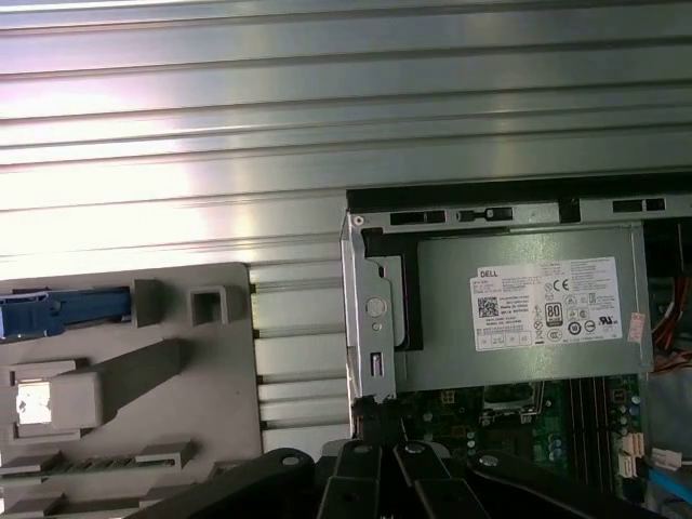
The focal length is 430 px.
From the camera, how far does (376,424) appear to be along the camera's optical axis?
0.144 meters

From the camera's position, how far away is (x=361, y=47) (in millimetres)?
379

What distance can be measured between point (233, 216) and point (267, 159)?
2.30 inches

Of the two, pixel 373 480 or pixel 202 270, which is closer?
pixel 373 480

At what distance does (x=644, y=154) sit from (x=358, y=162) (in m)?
0.260

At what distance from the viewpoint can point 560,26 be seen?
0.383m

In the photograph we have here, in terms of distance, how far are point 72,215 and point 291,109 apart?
8.32 inches

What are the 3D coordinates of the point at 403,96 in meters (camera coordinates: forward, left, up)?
(0.378, -0.051, 0.149)

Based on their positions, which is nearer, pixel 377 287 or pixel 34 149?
pixel 377 287

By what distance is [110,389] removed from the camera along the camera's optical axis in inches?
9.31

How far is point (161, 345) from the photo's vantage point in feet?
1.098

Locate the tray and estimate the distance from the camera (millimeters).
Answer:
[162, 410], 361 millimeters

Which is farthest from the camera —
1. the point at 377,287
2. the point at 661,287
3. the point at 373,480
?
the point at 661,287

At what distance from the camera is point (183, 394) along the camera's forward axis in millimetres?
362

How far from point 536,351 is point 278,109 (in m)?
0.287

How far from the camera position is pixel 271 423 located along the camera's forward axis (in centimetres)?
37.0

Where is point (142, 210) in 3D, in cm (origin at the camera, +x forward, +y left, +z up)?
(37.0, 17.7, 4.7)

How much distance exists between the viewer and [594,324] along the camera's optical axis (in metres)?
0.219
